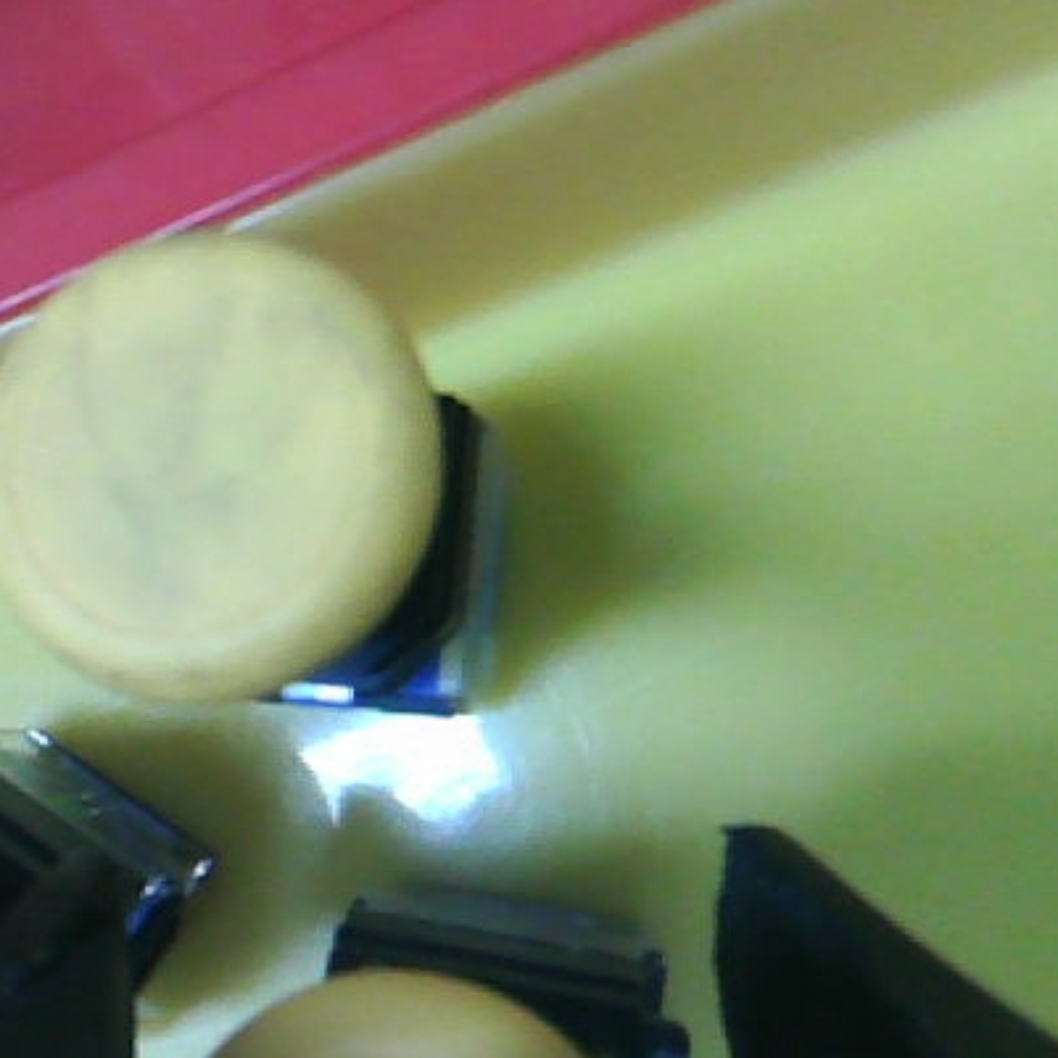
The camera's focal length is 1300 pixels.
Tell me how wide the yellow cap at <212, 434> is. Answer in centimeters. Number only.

3.7

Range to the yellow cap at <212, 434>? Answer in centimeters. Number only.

9.8

